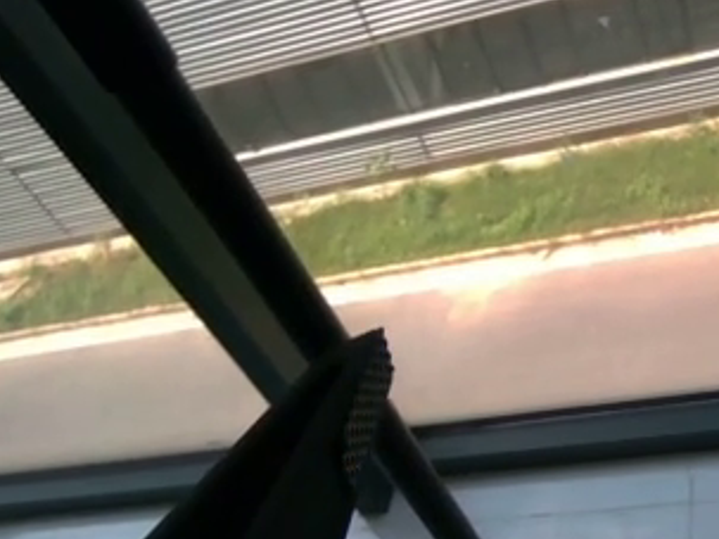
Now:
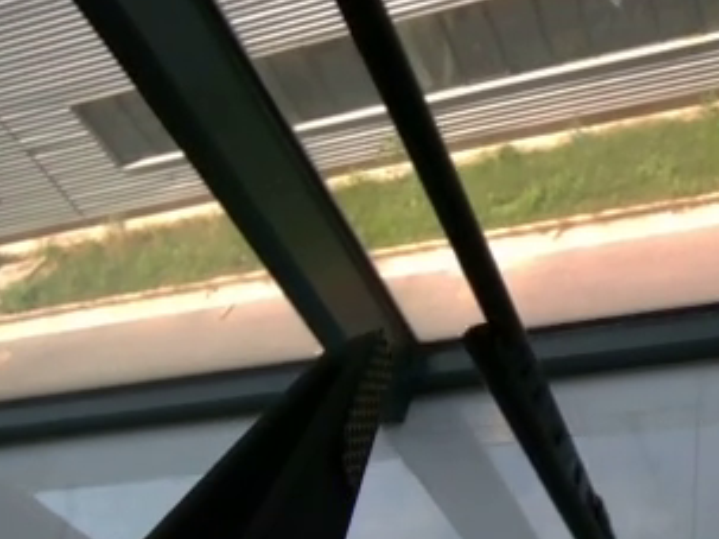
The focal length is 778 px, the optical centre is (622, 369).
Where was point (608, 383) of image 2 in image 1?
[595, 469]
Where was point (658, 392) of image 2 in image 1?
[645, 481]
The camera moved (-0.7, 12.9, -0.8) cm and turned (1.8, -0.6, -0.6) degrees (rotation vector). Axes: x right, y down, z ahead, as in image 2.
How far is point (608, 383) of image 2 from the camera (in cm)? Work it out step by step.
Match in image 1: (595, 469)
Lens distortion: small
Without the rotation = (595, 469) rotated by (-1.8, 0.6, 0.6) degrees = (602, 494)
Shift in y = 494 - 383 = 111 px
Pixels from centre = 494 - 369 = 125 px
Depth = (focal length * move down - pixels from centre * move ahead) / shift = (778 * 12.9 - 125 * (-0.8)) / 111 = (10036.2 - (-100)) / 111 = 10136.2 / 111 = 91.3 cm
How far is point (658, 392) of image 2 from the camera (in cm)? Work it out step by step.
Match in image 1: (645, 481)
Lens distortion: small
Without the rotation = (645, 481) rotated by (-1.8, 0.6, 0.6) degrees = (652, 506)
Shift in y = 506 - 392 = 114 px
Pixels from centre = 506 - 369 = 137 px
Depth = (focal length * move down - pixels from centre * move ahead) / shift = (778 * 12.9 - 137 * (-0.8)) / 114 = (10036.2 - (-109.6)) / 114 = 10145.8 / 114 = 89.0 cm
